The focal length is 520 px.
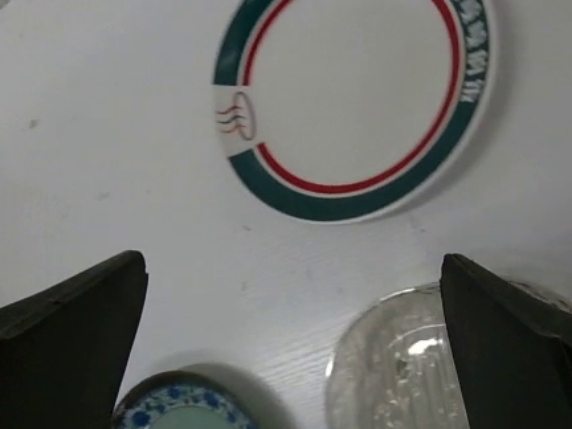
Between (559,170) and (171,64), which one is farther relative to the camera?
(171,64)

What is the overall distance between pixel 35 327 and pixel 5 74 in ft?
1.599

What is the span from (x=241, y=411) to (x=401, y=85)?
212mm

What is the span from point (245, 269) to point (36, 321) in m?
0.240

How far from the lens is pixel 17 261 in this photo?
45.6cm

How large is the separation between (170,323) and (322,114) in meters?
0.175

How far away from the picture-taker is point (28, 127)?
1.546 feet

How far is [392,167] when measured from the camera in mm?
287

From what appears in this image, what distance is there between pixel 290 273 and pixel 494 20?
0.179 meters

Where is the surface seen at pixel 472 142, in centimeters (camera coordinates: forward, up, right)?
(26.9, 3.8, 9.8)

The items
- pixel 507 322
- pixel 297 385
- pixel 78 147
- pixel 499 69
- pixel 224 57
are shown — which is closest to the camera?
pixel 507 322

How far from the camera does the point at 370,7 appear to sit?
30.7 centimetres

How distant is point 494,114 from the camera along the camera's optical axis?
0.264 meters

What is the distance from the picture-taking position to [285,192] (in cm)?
31.3

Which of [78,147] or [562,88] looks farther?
[78,147]

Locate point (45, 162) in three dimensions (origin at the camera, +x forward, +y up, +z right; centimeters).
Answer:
(45.3, 4.5, -20.6)

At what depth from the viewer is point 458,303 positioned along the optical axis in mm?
129

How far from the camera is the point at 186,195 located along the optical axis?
36.7cm

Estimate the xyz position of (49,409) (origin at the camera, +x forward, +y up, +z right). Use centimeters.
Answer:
(9.9, -3.6, -4.4)

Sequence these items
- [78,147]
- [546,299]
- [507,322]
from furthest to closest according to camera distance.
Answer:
[78,147] > [546,299] > [507,322]

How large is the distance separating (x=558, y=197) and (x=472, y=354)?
0.523ft

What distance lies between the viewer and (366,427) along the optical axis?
28.1cm

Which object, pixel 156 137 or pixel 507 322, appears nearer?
pixel 507 322
